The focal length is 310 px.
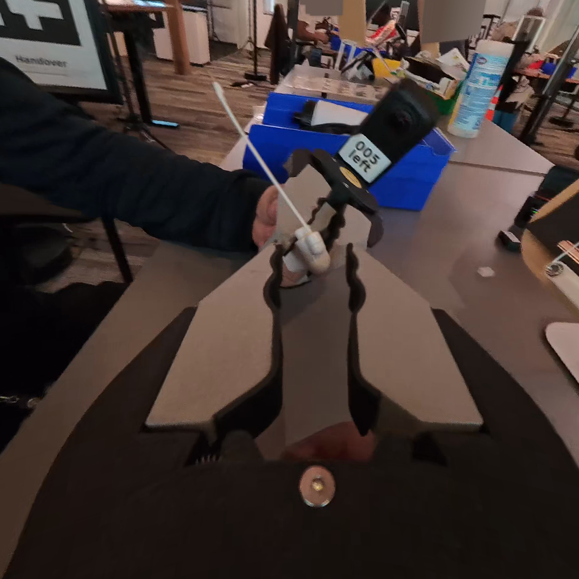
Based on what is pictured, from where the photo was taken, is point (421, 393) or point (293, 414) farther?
point (293, 414)

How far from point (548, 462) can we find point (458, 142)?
0.917 metres

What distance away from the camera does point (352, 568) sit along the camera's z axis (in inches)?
1.68

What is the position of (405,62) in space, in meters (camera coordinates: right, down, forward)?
(0.371, -0.725, 0.909)

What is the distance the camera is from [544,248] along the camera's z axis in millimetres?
251

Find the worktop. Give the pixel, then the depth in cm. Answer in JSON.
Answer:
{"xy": [465, 226], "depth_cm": 44.7}

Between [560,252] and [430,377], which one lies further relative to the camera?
[560,252]

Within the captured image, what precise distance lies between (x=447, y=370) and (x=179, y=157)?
0.376 m

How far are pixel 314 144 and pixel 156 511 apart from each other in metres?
0.423

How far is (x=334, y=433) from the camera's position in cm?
22.1

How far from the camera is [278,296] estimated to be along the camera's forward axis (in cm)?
10.9

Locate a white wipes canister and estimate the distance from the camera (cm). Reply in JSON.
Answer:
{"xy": [477, 87], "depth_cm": 71.5}

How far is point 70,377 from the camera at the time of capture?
0.245 meters

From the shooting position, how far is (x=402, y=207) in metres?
0.467

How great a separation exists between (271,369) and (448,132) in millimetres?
995

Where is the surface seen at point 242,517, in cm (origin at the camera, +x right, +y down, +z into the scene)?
(-0.7, 3.4, 4.9)

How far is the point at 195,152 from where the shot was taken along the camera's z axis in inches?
98.08

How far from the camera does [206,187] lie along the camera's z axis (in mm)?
345

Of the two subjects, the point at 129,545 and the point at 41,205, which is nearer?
the point at 129,545
